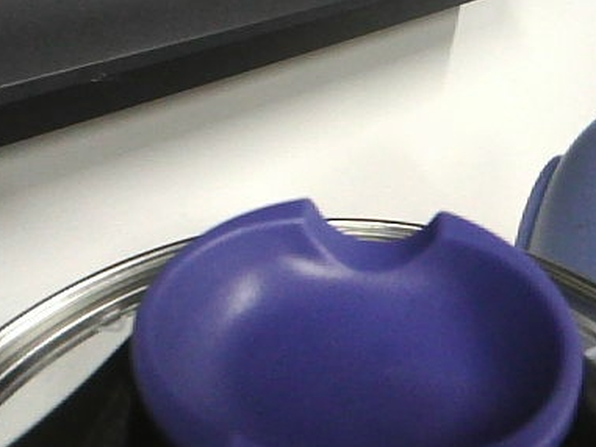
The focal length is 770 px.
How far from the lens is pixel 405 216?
0.53 m

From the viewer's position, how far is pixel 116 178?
36.9cm

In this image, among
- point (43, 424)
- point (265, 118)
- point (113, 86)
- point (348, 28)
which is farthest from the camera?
point (265, 118)

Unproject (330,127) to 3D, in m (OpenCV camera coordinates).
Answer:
(0.020, -0.058, 0.460)

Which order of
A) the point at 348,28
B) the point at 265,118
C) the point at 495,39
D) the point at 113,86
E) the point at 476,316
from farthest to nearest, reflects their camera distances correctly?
the point at 495,39 → the point at 265,118 → the point at 348,28 → the point at 113,86 → the point at 476,316

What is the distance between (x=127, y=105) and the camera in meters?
0.29

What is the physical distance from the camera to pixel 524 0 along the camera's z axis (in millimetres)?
565

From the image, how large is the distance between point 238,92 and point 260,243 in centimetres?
29.9

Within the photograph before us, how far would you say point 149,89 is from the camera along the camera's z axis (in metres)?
0.30

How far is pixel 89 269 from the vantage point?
370 millimetres

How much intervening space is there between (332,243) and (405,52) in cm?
39.3

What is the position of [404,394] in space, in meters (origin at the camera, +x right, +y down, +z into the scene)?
(0.014, 0.022, 0.101)

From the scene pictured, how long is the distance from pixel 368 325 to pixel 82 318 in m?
0.08

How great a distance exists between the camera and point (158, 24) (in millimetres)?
298

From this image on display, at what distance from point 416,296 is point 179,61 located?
0.21 meters

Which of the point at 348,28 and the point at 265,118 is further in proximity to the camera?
the point at 265,118

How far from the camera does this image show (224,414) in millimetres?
98

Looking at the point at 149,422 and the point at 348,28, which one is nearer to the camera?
the point at 149,422

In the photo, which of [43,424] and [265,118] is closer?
[43,424]

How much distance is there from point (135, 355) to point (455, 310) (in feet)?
0.15

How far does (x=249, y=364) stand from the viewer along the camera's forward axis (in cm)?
10.4

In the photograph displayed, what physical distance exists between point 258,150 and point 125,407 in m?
0.33

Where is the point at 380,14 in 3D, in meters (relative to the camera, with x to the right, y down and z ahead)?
(0.041, -0.103, 0.372)
